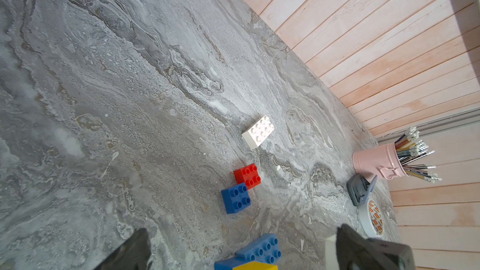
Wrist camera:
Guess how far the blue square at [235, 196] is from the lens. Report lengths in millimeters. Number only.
260
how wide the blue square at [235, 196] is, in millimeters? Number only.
35
